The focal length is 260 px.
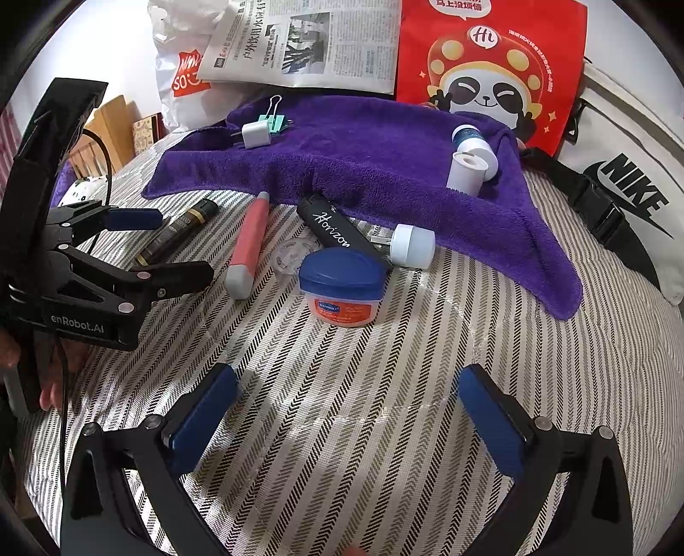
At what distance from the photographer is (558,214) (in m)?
0.20

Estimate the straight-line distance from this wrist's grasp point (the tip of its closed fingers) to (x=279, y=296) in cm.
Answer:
5.1

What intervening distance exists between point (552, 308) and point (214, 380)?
0.588ft

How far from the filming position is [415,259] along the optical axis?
13.5 centimetres

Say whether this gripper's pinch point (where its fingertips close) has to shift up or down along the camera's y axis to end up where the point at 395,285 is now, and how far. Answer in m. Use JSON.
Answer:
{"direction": "up", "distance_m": 0.039}

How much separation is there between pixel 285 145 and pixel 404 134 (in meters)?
0.14

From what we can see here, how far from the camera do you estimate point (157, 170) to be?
0.20 m

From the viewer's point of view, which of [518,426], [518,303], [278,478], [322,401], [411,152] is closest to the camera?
[518,426]

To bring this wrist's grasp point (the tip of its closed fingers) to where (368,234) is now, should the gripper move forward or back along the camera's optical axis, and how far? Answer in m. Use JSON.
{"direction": "forward", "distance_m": 0.035}

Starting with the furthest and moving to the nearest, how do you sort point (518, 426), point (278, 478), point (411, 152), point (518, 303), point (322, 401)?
point (411, 152) > point (518, 303) > point (322, 401) > point (278, 478) > point (518, 426)

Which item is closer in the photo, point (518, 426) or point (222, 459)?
point (518, 426)

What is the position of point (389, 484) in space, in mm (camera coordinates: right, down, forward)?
(16, 75, 82)

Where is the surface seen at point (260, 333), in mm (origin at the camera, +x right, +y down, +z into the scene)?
(-43, 21, 124)

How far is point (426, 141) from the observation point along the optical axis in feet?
0.83

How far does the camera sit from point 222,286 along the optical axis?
0.463 feet

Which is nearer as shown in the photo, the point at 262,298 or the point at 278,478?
the point at 278,478

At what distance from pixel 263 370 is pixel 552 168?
14.20 inches

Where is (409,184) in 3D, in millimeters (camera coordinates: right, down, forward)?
(35, -60, 137)

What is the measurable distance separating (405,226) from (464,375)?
8.0 cm

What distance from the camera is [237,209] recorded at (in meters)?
0.18

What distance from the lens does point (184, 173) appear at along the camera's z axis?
19.9 centimetres

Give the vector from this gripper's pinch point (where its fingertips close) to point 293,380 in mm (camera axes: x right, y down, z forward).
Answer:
(-25, 2, -19)

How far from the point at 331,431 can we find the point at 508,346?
9.6cm

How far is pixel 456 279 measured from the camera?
142 mm

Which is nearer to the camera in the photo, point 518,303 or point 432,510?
point 432,510

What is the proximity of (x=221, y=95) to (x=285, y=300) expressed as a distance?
386 mm

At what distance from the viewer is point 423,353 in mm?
117
